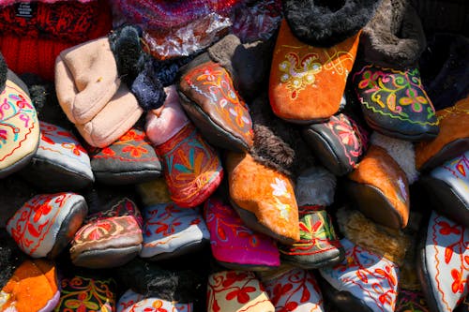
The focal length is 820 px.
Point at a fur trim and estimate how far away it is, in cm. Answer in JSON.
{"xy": [372, 235], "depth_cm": 119.1}
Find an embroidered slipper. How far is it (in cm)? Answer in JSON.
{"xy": [183, 154], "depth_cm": 114.6}
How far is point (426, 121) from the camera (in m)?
1.153
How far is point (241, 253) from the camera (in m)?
1.131
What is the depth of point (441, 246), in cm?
117.5
